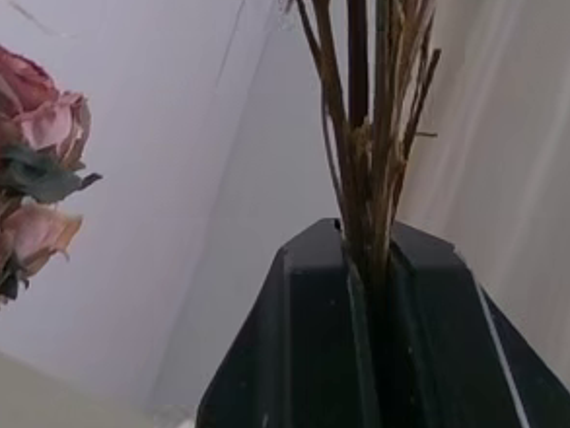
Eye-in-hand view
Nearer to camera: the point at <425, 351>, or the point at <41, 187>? point at <425, 351>
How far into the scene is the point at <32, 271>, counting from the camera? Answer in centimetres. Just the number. 23.5
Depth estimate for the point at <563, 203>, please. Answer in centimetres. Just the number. 129.5
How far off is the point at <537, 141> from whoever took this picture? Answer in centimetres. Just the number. 129.7
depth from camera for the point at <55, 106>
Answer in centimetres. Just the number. 21.4
